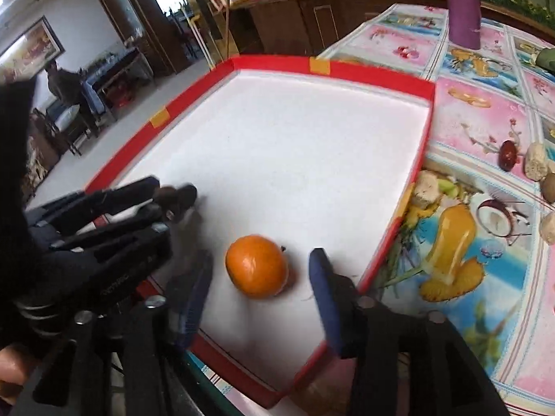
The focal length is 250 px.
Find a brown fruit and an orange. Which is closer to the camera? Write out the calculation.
Brown fruit: at (171, 196), depth ≈ 16.3 cm
Orange: at (257, 266), depth ≈ 11.5 cm
Comparison: 11.5 < 16.3
Closer: orange
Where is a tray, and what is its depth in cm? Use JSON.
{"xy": [363, 72], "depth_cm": 21.0}
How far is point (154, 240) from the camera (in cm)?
10.3
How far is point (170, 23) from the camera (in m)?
2.879
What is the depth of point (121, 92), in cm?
334.2
